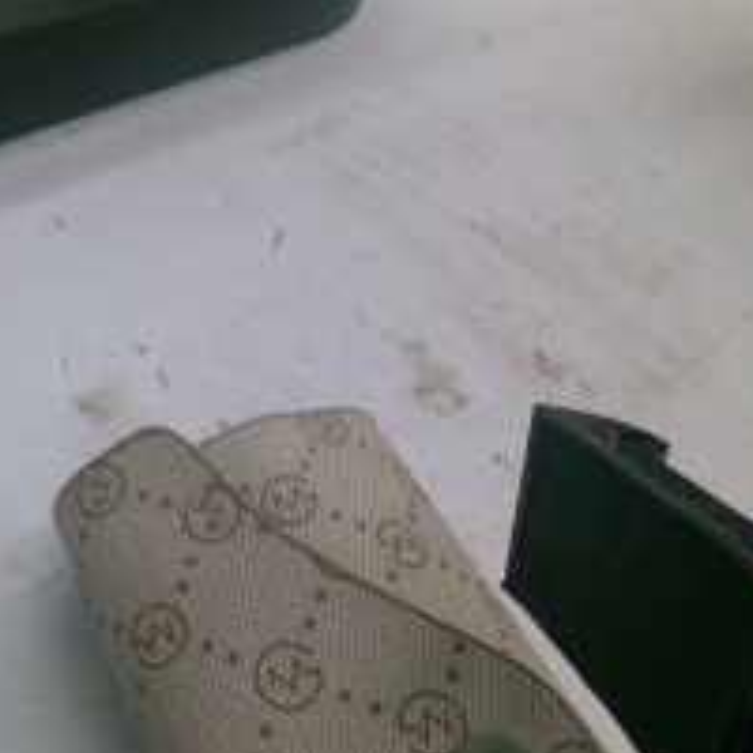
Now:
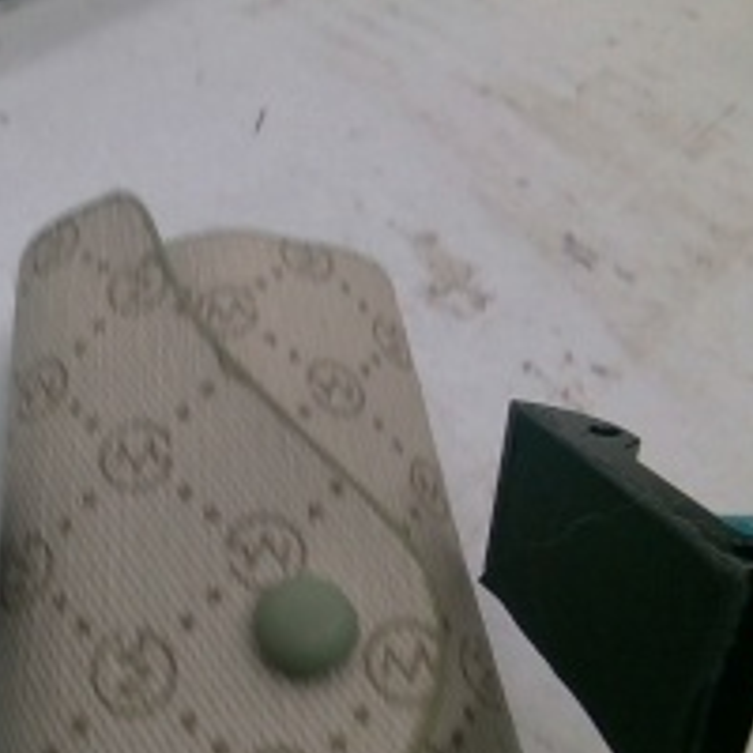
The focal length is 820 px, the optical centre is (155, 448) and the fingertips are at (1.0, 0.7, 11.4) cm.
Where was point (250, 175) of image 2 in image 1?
[267, 283]
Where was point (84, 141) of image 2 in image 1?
[129, 246]
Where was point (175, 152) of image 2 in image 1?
[204, 260]
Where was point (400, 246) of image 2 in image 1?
[394, 350]
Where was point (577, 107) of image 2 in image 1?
[552, 245]
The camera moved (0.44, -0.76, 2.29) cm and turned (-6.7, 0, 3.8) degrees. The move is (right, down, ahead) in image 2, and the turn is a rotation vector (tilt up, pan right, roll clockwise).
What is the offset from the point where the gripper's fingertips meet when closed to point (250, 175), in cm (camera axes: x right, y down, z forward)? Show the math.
Same point in image 1: (267, 283)
Lens distortion: small
With the camera's turn undone = (267, 283) rotated by (6.7, 0, -3.8) degrees = (256, 173)
Shift in x = 256 − 250 = 6 px, too small to triangulate
Depth by eye ≈ 16.8 cm
Right of the camera = (x − centre x) × depth ÷ focal length = (250 − 155) × 16.8 ÷ 820 = 1.9 cm
Down from the camera = (y − centre y) × depth ÷ focal length = (175 − 448) × 16.8 ÷ 820 = -5.6 cm
Offset = (right, down, depth) − fingertips = (1.9, -5.6, 16.8) − (1.0, 0.7, 11.4) = (0.9, -6.3, 5.4) cm
Would the fingertips close on that exact spot? no
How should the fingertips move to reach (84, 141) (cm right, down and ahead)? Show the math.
Same point in image 1: (129, 246)
Lens distortion: small
With the camera's turn undone = (129, 246) rotated by (6.7, 0, -3.8) degrees = (111, 143)
Shift in x = 111 − 84 = 27 px
Pixels from centre = 111 − 155 = -44 px
Depth = (focal length × move right − pixels from centre × move ahead) ÷ shift = (820 × 0.44 − (-44) × 2.29) ÷ 27 = (360.8 − (-100.76)) ÷ 27 = 461.56 ÷ 27 = 17.1 cm
Right of the camera = (x − centre x) × depth ÷ focal length = (84 − 155) × 17.1 ÷ 820 = -1.5 cm
Down from the camera = (y − centre y) × depth ÷ focal length = (141 − 448) × 17.1 ÷ 820 = -6.4 cm
Offset = (right, down, depth) − fingertips = (-1.5, -6.4, 17.1) − (1.0, 0.7, 11.4) = (-2.5, -7.1, 5.7) cm
Would the fingertips close on that exact spot? no
